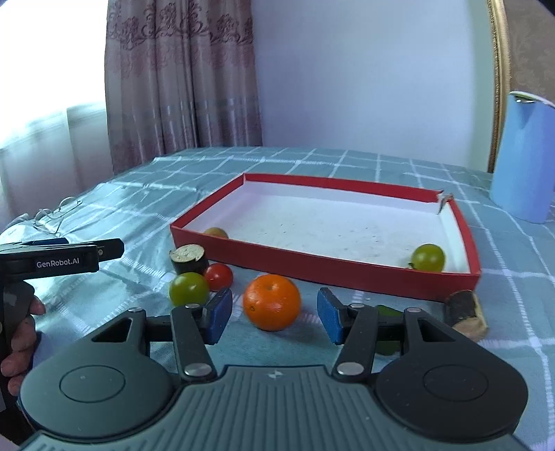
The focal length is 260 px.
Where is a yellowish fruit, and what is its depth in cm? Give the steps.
Position in the image: (216, 232)
Opposite edges: (205, 230), (227, 234)
Apparent size = √((227 - 205)² + (234 - 230)²) = 22 px
Real size ≈ 2.4 cm
Distance from the camera = focal length · real size / apparent size = 260 · 2.4 / 22 = 28.4 cm
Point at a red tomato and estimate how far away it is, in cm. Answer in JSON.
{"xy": [218, 277], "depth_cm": 21.7}
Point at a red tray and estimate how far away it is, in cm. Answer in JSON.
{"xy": [347, 269], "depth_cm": 20.7}
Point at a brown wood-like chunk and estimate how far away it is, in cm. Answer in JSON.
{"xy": [467, 314], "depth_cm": 13.9}
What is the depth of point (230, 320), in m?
0.193
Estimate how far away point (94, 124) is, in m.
0.829
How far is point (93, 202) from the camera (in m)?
0.471
